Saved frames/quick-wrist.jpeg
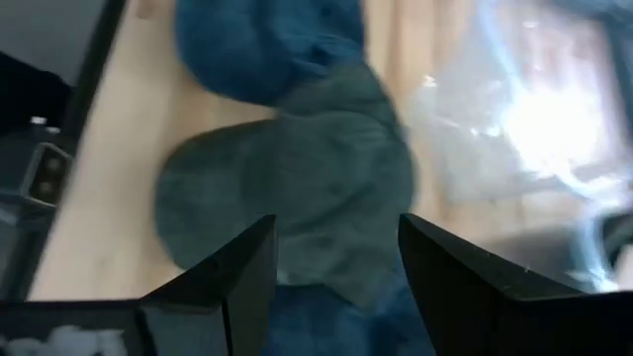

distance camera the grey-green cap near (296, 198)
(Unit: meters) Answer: 0.237
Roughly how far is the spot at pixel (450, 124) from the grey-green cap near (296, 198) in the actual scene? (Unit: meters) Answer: 0.265
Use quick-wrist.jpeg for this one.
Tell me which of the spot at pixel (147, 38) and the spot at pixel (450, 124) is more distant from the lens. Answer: spot at pixel (450, 124)
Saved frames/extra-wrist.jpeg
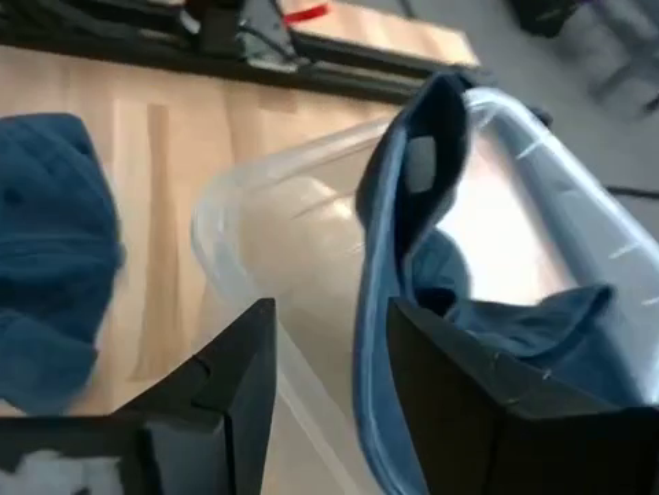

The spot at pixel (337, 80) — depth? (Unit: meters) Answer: 0.468
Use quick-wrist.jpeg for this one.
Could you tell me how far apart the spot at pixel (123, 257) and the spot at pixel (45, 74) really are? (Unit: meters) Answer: 0.185
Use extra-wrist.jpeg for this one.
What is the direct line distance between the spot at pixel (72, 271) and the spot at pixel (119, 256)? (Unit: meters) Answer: 0.032
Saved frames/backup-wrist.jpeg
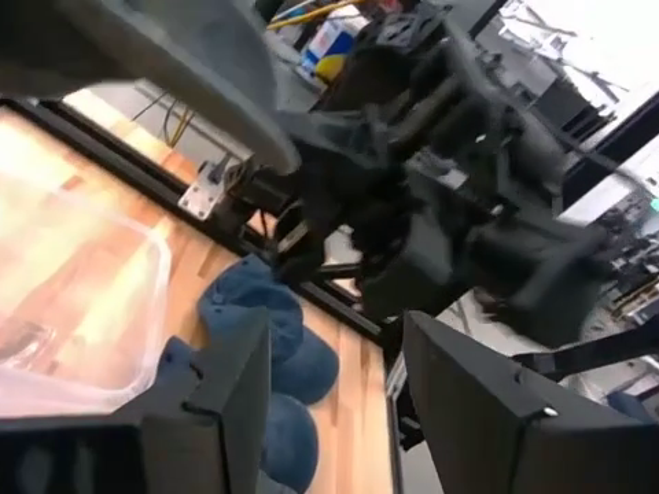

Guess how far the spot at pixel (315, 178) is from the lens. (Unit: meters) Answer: 0.261
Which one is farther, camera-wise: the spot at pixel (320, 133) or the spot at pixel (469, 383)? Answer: spot at pixel (320, 133)
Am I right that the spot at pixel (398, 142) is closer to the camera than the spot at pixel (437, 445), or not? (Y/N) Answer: N
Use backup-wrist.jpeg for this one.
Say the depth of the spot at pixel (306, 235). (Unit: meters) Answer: 0.316
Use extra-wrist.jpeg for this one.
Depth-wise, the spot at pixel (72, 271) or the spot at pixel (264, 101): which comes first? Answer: spot at pixel (72, 271)
